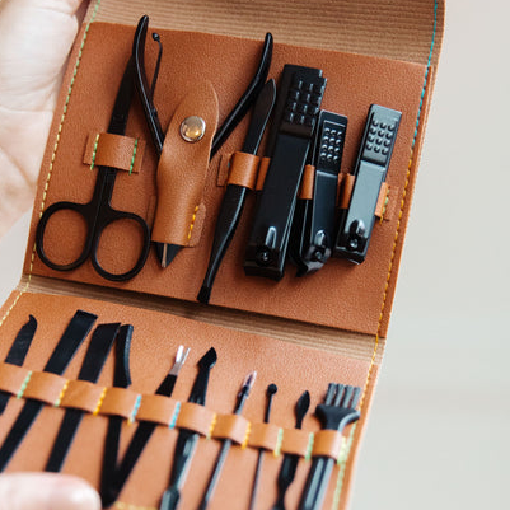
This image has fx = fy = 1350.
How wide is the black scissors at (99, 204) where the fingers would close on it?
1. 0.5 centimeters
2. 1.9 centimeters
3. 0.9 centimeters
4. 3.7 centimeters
4
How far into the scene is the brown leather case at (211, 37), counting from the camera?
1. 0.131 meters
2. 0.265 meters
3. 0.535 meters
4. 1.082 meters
3
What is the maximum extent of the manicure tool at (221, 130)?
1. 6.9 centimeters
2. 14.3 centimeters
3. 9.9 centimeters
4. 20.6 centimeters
3
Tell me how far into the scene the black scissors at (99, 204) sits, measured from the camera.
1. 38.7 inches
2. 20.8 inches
2
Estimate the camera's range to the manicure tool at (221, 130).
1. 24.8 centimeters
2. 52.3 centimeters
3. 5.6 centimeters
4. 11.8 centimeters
2
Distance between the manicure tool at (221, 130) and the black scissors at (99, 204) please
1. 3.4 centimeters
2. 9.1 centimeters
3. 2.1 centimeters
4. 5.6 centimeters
4
